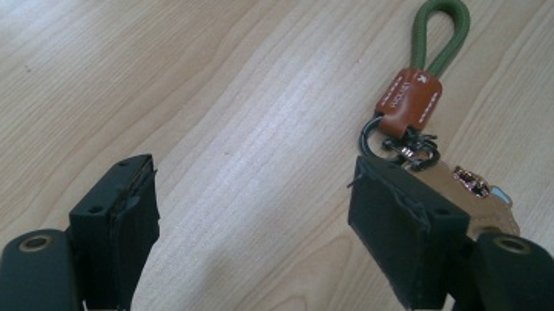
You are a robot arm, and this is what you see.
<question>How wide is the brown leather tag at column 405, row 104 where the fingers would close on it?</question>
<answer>The brown leather tag at column 405, row 104: about 1 in.</answer>
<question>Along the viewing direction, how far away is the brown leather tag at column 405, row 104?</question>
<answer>I'd estimate 7 in.</answer>
